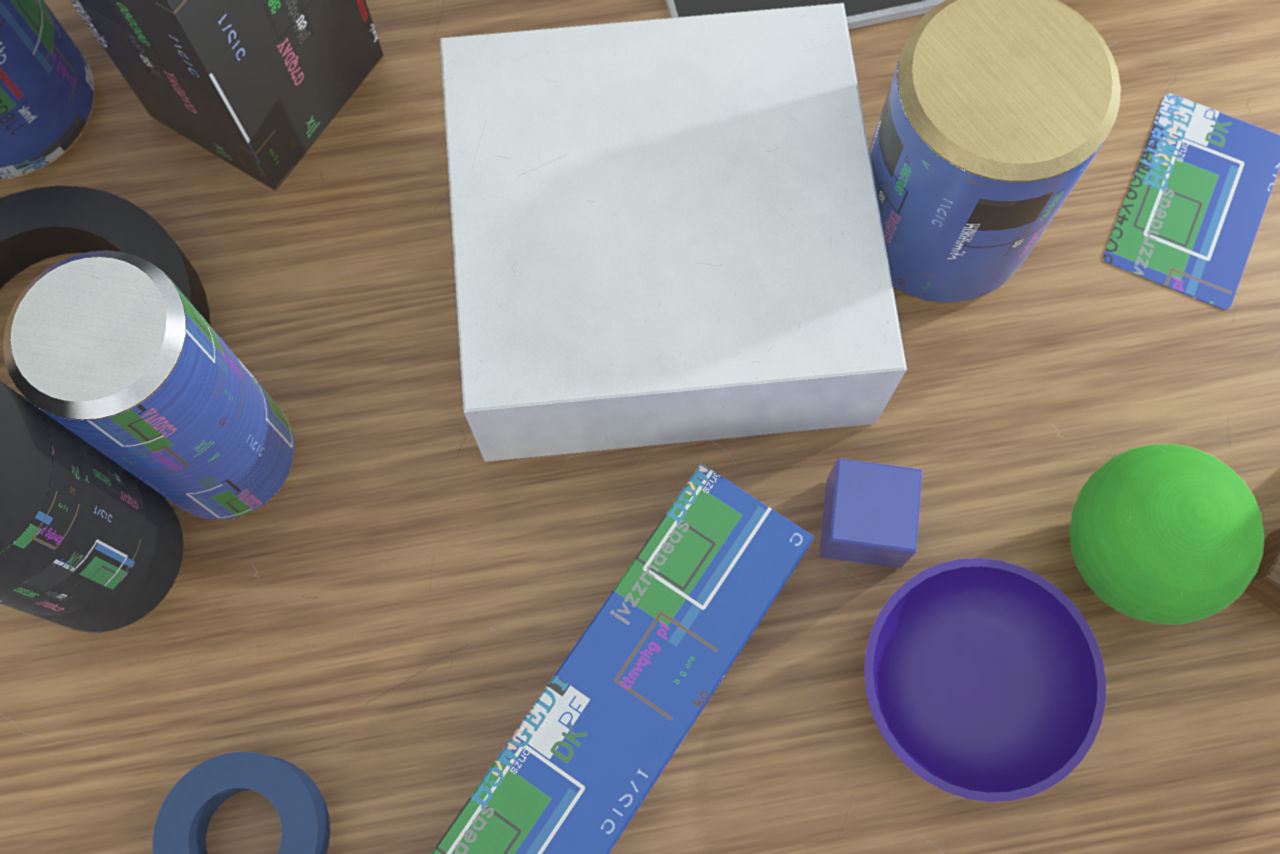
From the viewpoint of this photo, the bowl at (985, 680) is 47.3 centimeters away.
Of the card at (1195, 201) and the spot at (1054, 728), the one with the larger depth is the card at (1195, 201).
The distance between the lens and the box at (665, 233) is 46.2 centimeters.
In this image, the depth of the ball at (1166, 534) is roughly 43.1 centimeters.
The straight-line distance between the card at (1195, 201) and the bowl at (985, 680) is 22.1 centimeters.
